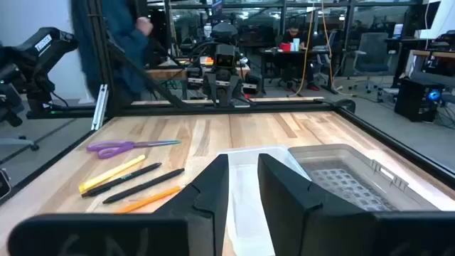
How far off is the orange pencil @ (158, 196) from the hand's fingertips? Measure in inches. 11.9 in
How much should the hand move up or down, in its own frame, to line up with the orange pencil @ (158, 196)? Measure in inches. down 7.1 in
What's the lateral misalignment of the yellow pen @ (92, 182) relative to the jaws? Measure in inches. left 9.7 in
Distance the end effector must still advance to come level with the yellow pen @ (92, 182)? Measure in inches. 9.8 in
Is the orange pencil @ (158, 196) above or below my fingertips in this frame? below
